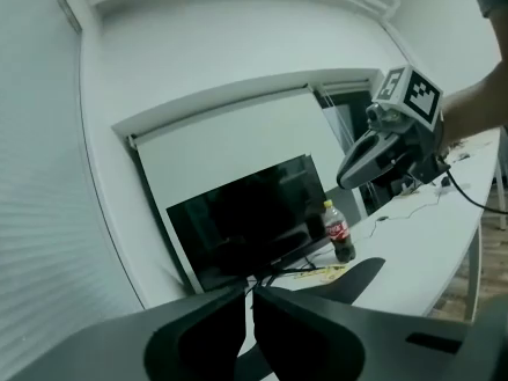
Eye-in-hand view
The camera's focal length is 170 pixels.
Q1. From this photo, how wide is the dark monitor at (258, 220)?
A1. 36.9cm, roughly.

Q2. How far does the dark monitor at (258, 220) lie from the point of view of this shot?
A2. Roughly 67.7cm from the viewpoint.

